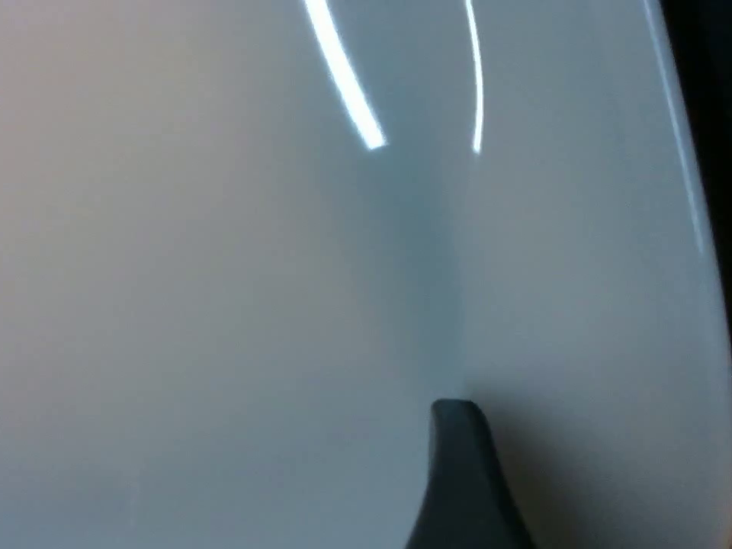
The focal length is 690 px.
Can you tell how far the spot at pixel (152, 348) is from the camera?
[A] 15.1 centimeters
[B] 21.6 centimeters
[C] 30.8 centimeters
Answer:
[A]
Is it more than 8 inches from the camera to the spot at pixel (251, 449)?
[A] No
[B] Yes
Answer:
[A]
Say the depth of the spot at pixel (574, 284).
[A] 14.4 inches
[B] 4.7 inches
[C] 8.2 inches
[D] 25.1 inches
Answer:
[B]
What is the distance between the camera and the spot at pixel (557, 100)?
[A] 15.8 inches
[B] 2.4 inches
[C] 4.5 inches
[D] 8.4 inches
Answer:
[C]
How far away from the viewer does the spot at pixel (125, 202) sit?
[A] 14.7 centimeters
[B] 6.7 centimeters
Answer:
[A]
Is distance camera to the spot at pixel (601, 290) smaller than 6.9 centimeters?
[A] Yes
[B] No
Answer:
[B]
